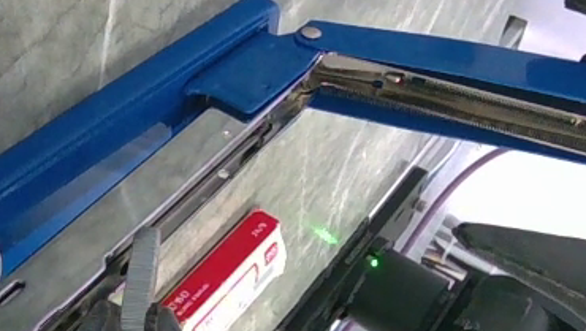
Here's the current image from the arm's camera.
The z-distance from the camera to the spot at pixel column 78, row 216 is 15.7 cm.
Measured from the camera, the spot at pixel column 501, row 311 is 46.2 cm away.
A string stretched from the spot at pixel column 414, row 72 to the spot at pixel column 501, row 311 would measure 29.5 cm.
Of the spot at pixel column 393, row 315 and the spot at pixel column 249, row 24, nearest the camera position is the spot at pixel column 249, row 24.
